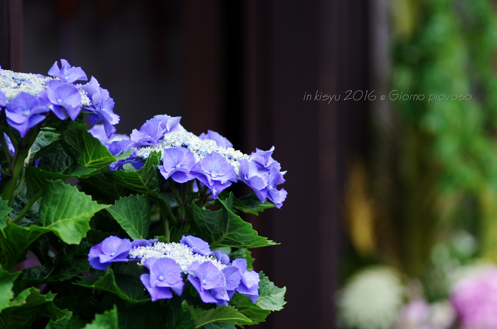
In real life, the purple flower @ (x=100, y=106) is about 4.9 centimeters long.
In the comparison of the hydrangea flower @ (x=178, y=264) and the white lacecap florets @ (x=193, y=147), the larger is the hydrangea flower.
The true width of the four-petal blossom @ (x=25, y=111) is 3.3 centimeters.
